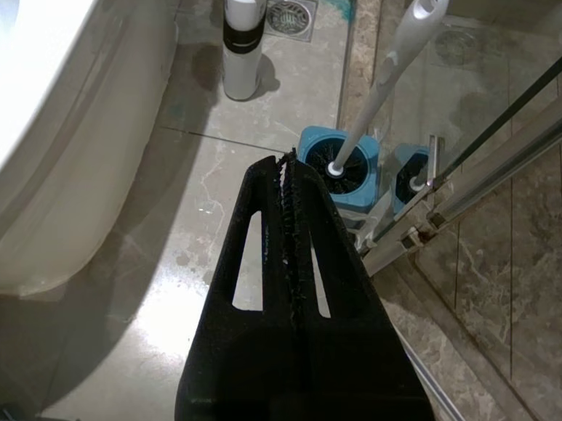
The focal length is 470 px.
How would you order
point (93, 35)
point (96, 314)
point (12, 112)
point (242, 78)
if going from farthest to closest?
point (242, 78) > point (96, 314) > point (93, 35) > point (12, 112)

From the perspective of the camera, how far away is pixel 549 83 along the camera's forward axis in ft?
0.877

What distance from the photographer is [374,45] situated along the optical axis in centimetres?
79.6

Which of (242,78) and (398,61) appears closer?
(398,61)

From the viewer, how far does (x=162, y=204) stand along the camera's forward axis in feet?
2.247

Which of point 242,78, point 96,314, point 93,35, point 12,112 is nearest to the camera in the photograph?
point 12,112

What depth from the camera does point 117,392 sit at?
589mm

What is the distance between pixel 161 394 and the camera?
1.956 ft

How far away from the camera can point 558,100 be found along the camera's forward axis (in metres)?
0.259

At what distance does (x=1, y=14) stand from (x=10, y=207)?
0.912 feet

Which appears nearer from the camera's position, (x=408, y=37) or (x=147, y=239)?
(x=408, y=37)

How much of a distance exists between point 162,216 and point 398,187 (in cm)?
35.2

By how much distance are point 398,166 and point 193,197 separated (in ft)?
1.052

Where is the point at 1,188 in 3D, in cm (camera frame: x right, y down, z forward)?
(-19.5, -1.5, 30.7)

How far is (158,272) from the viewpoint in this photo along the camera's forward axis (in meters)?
0.649

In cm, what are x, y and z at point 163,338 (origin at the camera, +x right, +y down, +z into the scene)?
(-15.8, 17.1, 62.0)

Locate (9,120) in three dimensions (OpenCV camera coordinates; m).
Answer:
(-0.190, -0.064, 0.309)

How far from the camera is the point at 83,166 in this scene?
52.1 centimetres

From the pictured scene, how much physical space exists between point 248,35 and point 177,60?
7.45 inches

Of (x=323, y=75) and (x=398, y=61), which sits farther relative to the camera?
(x=323, y=75)

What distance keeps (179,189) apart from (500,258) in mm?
473

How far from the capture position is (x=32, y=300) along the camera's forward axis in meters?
0.613

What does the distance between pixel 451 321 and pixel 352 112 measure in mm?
339
